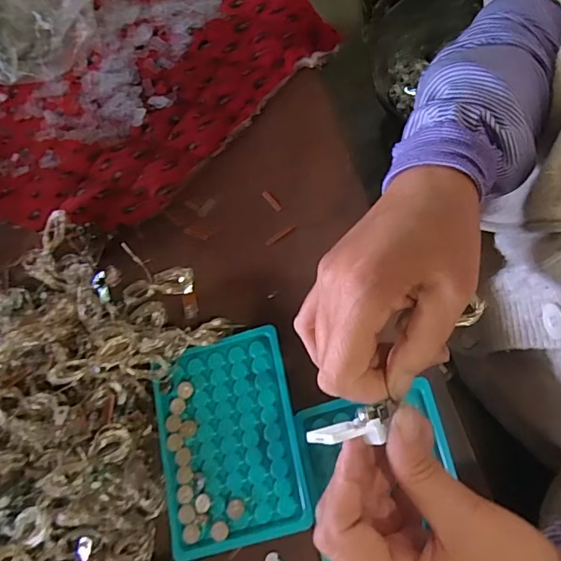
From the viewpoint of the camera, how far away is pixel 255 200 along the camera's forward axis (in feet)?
1.282

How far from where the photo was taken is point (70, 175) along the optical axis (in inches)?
17.31

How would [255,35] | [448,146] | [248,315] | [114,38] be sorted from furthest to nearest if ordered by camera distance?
[114,38], [255,35], [248,315], [448,146]

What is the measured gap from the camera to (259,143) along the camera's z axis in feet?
1.309

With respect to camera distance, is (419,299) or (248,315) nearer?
(419,299)

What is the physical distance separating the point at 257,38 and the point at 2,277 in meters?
0.299

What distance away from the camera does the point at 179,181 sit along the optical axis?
404 millimetres

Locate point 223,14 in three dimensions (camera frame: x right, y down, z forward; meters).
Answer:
(-0.052, -0.255, 0.436)

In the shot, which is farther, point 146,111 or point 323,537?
point 146,111

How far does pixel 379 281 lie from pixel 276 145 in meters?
0.225

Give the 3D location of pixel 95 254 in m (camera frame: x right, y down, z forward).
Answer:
(-0.148, -0.024, 0.413)

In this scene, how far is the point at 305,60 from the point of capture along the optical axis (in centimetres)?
39.9

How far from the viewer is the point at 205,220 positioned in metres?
0.399

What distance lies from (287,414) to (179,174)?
0.216 metres

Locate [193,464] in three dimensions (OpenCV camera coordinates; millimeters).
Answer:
(-55, 124, 345)

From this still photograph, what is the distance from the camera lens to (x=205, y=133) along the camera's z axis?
40.7 cm

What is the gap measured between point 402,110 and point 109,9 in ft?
2.508

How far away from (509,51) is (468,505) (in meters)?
0.259

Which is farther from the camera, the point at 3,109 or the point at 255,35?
the point at 3,109

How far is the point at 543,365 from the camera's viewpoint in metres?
0.328

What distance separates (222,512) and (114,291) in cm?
18.4

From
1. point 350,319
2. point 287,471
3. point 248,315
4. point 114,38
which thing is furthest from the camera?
point 114,38

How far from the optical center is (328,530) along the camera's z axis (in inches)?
8.49
